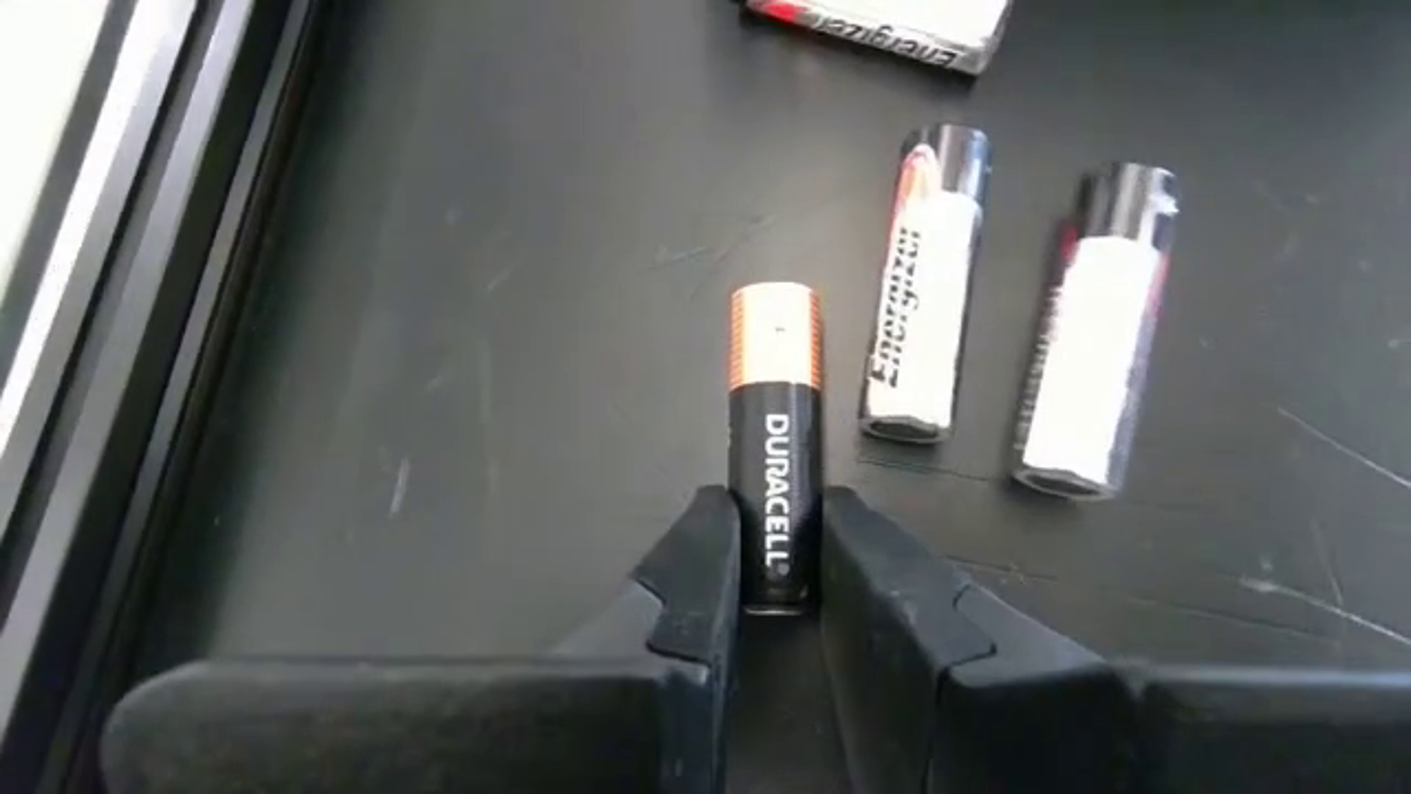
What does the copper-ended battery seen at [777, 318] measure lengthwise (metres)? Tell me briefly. 0.043 m or so.
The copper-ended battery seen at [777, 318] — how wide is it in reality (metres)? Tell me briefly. 0.012 m wide.
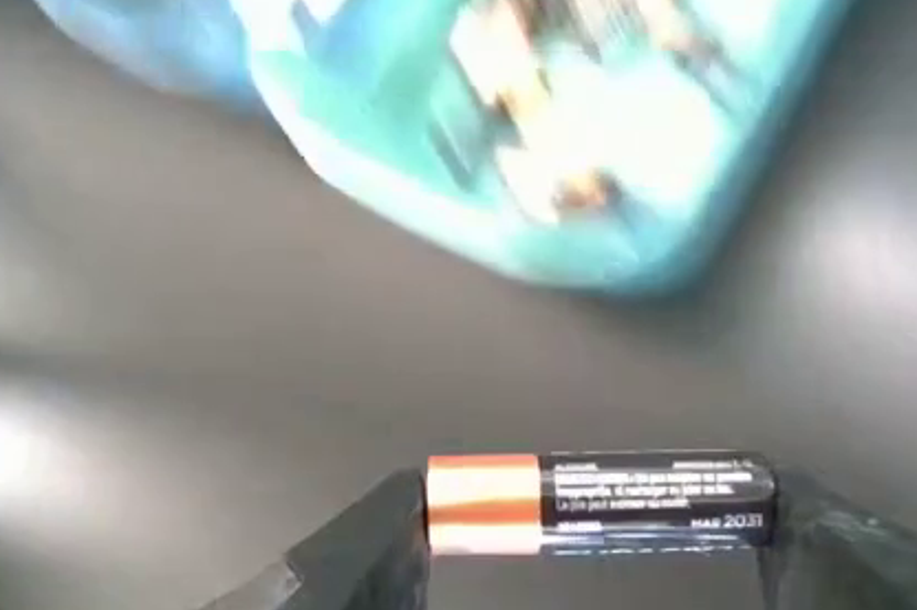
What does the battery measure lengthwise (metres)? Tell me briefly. 0.045 m or so.
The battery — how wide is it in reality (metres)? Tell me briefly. 0.013 m wide.
